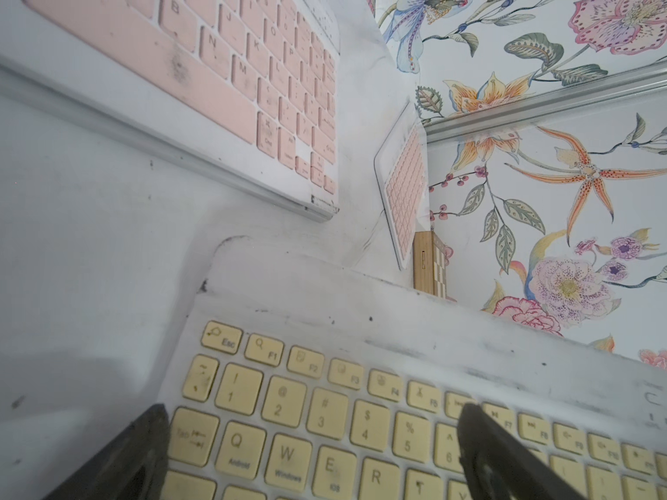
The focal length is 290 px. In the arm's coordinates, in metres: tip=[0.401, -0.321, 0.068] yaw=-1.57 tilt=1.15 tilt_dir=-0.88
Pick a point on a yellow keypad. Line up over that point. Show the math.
Yellow keypad: pixel (192, 425)
Spot straight below the gripper: (309, 420)
Offset right in the picture ≈ -0.022 m
Offset up in the picture ≈ 0.001 m
Picture right, in the arm's axes = (cos(yaw), sin(yaw)) = (cos(-1.57), sin(-1.57)) = (0.001, -1.000)
Picture up, in the arm's axes = (-sin(yaw), cos(yaw)) = (1.000, 0.001)
Move = offset right × picture right + offset up × picture up = -0.022 × (0.001, -1.000) + 0.001 × (1.000, 0.001) = (0.001, 0.022) m
New position = tip + move = (0.401, -0.321) + (0.001, 0.022) = (0.402, -0.299) m
Distance to move = √(0.001² + 0.022²) = 0.022 m
Lined up to begin with (within 0.02 m)? 0.022 ≥ 0.02, so no
